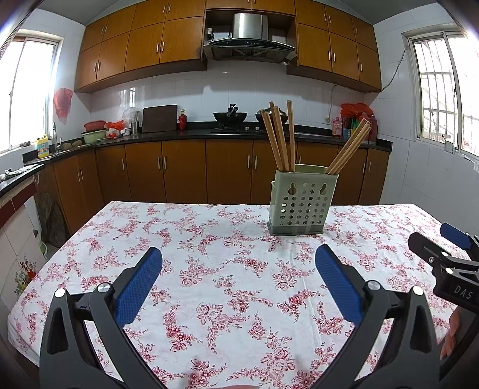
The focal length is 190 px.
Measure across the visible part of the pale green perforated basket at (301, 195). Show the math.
Physical size ≈ 15.5 cm
Edge pixels: (299, 234), (306, 164)
Apparent size = sqrt((306 - 299)^2 + (234 - 164)^2) = 70 px
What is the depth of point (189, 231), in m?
0.389
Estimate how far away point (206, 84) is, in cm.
173.7
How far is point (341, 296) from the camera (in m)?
0.072
